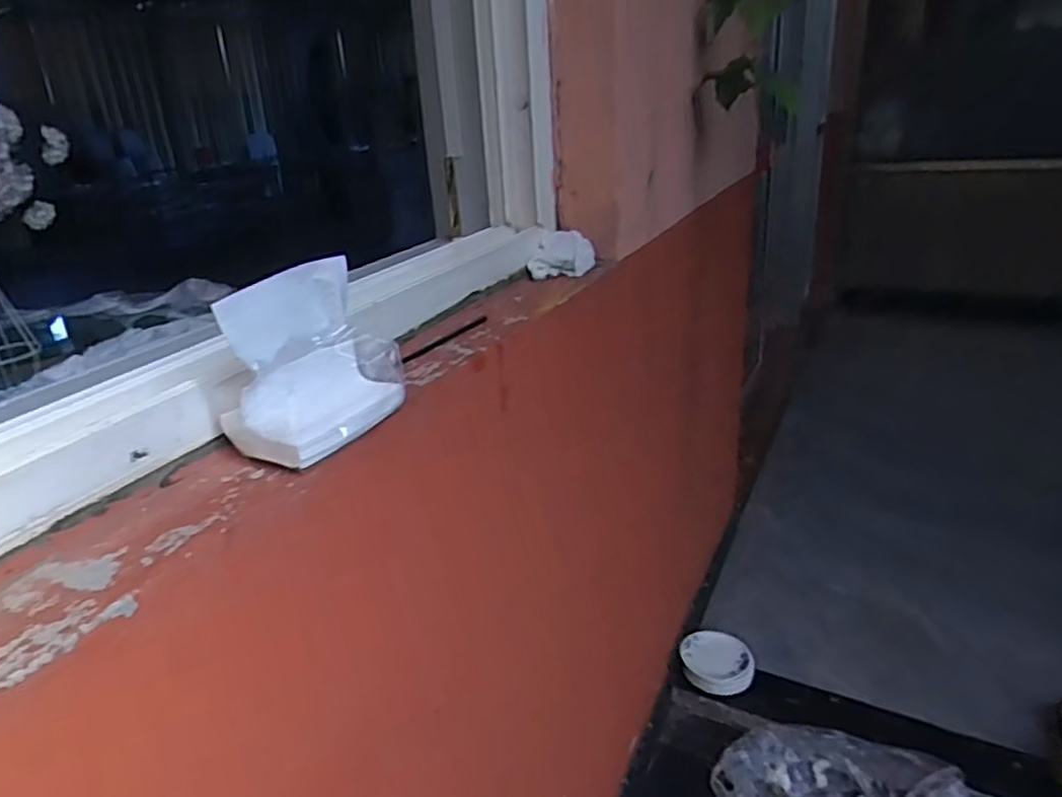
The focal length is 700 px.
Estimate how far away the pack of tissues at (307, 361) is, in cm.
55.8
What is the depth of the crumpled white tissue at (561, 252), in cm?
99.7
